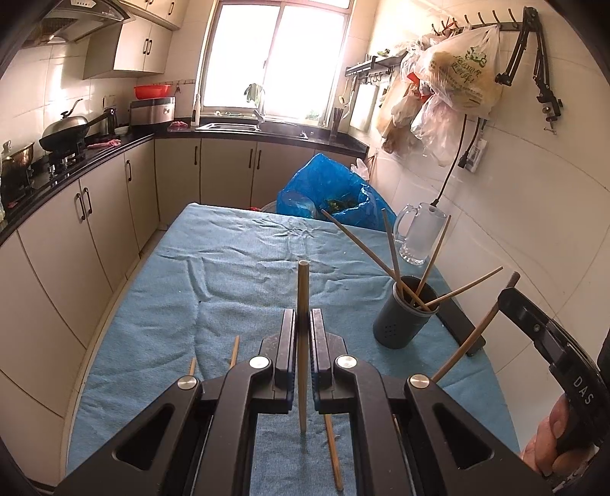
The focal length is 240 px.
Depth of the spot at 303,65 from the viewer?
1.501 meters

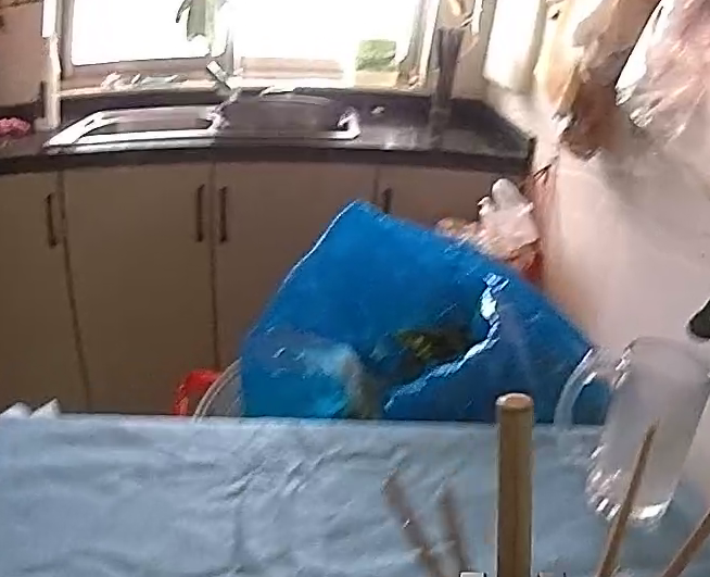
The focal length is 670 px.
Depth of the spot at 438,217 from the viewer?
1.538 meters

